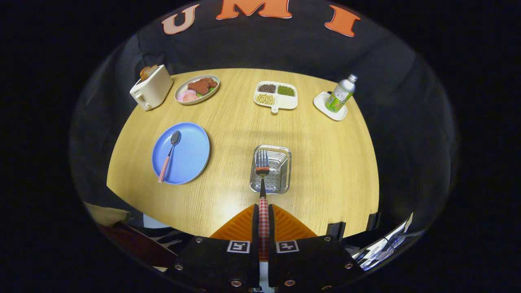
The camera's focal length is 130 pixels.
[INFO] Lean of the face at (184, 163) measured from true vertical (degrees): 88
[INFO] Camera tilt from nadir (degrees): 23
